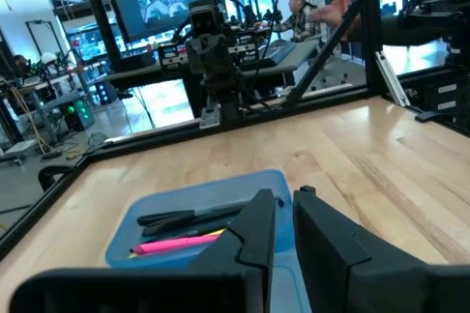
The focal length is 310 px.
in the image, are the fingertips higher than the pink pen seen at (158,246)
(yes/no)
yes
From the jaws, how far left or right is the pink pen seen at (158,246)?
0.120 meters left
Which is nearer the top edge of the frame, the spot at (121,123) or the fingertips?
the spot at (121,123)
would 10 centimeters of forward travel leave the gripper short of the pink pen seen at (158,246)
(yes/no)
yes
